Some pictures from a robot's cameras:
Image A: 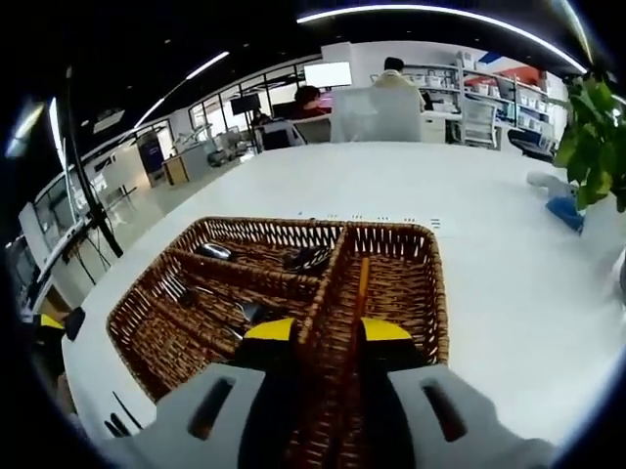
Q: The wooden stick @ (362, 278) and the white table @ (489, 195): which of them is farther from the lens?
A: white table
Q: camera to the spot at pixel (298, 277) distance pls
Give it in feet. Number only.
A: 0.6
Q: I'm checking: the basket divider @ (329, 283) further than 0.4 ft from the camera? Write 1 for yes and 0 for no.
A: 1
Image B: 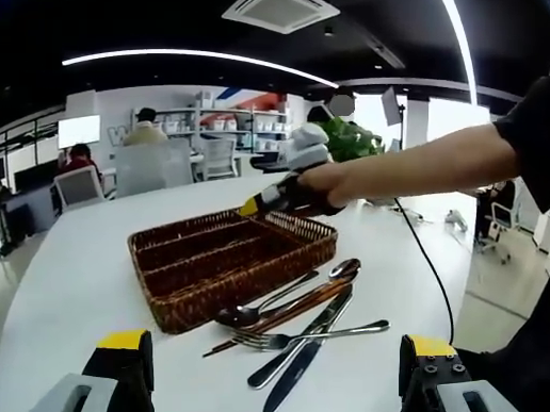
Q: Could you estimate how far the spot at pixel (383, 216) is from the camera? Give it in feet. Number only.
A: 2.1
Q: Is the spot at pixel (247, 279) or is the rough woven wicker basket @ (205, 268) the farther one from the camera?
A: rough woven wicker basket @ (205, 268)
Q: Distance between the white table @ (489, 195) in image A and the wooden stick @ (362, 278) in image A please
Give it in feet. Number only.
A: 1.2
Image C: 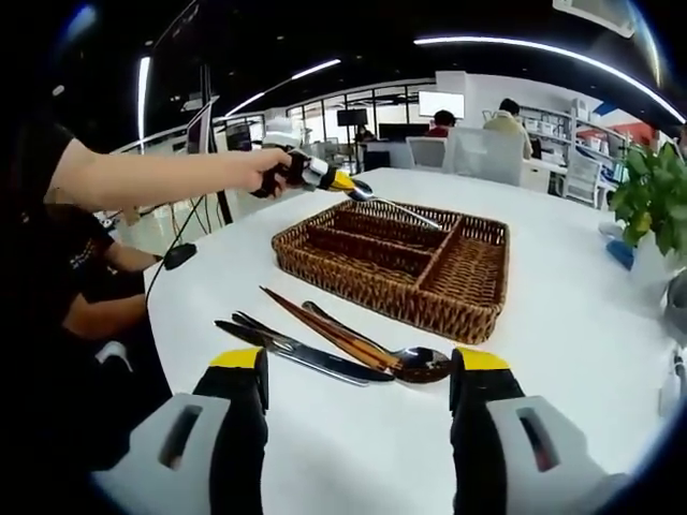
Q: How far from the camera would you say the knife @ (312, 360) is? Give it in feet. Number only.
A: 0.7
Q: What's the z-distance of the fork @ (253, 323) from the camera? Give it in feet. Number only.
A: 0.9
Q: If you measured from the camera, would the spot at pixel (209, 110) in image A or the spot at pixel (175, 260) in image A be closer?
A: spot at pixel (175, 260) in image A
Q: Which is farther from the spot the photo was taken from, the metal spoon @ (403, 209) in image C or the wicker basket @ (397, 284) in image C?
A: metal spoon
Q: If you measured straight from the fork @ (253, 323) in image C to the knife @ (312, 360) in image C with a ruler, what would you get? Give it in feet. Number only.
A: 0.3
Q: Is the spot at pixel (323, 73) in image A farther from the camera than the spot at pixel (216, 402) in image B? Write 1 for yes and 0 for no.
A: 1
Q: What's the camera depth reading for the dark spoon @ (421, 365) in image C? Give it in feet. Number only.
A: 0.6
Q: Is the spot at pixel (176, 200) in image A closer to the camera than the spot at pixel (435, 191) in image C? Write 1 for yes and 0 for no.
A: 0
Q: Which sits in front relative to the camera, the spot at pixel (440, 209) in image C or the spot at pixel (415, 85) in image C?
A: spot at pixel (440, 209) in image C
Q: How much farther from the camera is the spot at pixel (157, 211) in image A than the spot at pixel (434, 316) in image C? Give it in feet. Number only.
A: 8.5
